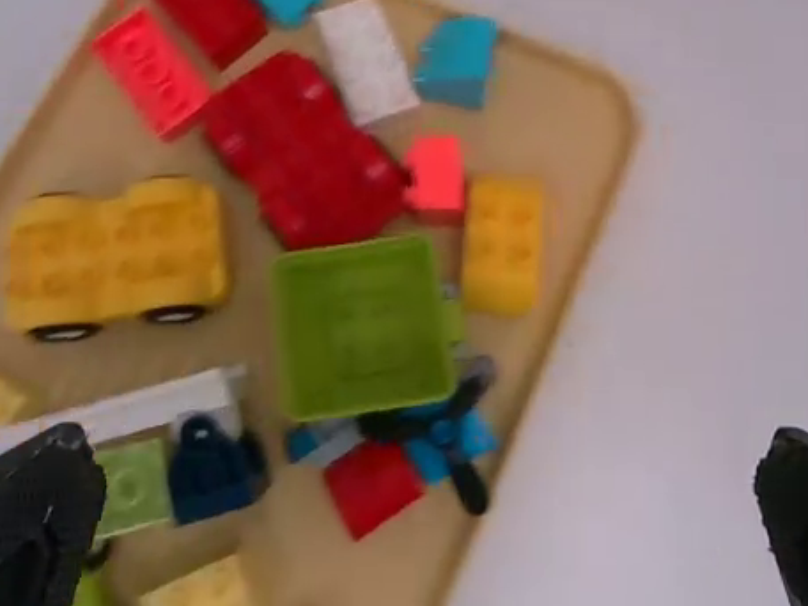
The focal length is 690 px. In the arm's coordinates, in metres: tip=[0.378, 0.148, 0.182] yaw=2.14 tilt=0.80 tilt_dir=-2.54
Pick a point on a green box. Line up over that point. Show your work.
Green box: pixel (358, 307)
Where the gripper would land: (440, 462)
Gap right in the picture ~ -0.033 m
Gap up in the picture ~ 0.060 m
Picture right, in the arm's axes = (cos(yaw), sin(yaw)) = (cos(2.14), sin(2.14)) = (-0.539, 0.842)
Picture up, in the arm's axes = (-sin(yaw), cos(yaw)) = (-0.842, -0.539)
Move = gap right * picture right + gap up * picture up = -0.033 * (-0.539, 0.842) + 0.060 * (-0.842, -0.539) = (-0.033, -0.060) m
Target = tip + move = (0.378, 0.148) + (-0.033, -0.060) = (0.345, 0.088) m
Distance to move = sqrt((-0.033)**2 + (-0.060)**2) = 0.068 m
Lined up already (within 0.02 m)? 0.068 >= 0.02, so no
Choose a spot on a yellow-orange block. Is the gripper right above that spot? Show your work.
Yellow-orange block: pixel (504, 234)
Where the gripper would land: (440, 462)
Gap right in the picture ~ 0.028 m
Gap up in the picture ~ 0.094 m
Picture right, in the arm's axes = (cos(yaw), sin(yaw)) = (cos(2.14), sin(2.14)) = (-0.539, 0.842)
Picture up, in the arm's axes = (-sin(yaw), cos(yaw)) = (-0.842, -0.539)
Move = gap right * picture right + gap up * picture up = 0.028 * (-0.539, 0.842) + 0.094 * (-0.842, -0.539) = (-0.094, -0.027) m
Target = tip + move = (0.378, 0.148) + (-0.094, -0.027) = (0.284, 0.121) m
Distance to move = sqrt((-0.094)**2 + (-0.027)**2) = 0.098 m
Lined up (within 0.02 m)? 0.098 >= 0.02, so no
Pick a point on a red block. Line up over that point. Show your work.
Red block: pixel (137, 50)
Where the gripper would land: (440, 462)
Gap right in the picture ~ -0.144 m
Gap up in the picture ~ 0.186 m
Picture right, in the arm's axes = (cos(yaw), sin(yaw)) = (cos(2.14), sin(2.14)) = (-0.539, 0.842)
Picture up, in the arm's axes = (-sin(yaw), cos(yaw)) = (-0.842, -0.539)
Move = gap right * picture right + gap up * picture up = -0.144 * (-0.539, 0.842) + 0.186 * (-0.842, -0.539) = (-0.079, -0.222) m
Target = tip + move = (0.378, 0.148) + (-0.079, -0.222) = (0.299, -0.074) m
Distance to move = sqrt((-0.079)**2 + (-0.222)**2) = 0.236 m
Lined up already (within 0.02 m)? 0.236 >= 0.02, so no
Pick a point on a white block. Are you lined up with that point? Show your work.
White block: pixel (369, 68)
Where the gripper would land: (440, 462)
Gap right in the picture ~ -0.032 m
Gap up in the picture ~ 0.178 m
Picture right, in the arm's axes = (cos(yaw), sin(yaw)) = (cos(2.14), sin(2.14)) = (-0.539, 0.842)
Picture up, in the arm's axes = (-sin(yaw), cos(yaw)) = (-0.842, -0.539)
Move = gap right * picture right + gap up * picture up = -0.032 * (-0.539, 0.842) + 0.178 * (-0.842, -0.539) = (-0.133, -0.123) m
Target = tip + move = (0.378, 0.148) + (-0.133, -0.123) = (0.245, 0.025) m
Distance to move = sqrt((-0.133)**2 + (-0.123)**2) = 0.181 m
Lined up (within 0.02 m)? 0.181 >= 0.02, so no
